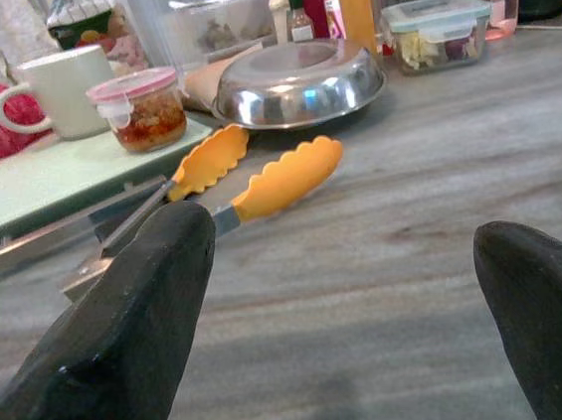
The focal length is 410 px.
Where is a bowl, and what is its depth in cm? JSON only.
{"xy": [305, 83], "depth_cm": 33.2}
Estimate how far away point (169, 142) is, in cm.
36.1
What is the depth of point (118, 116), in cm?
33.0
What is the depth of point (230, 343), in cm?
18.1
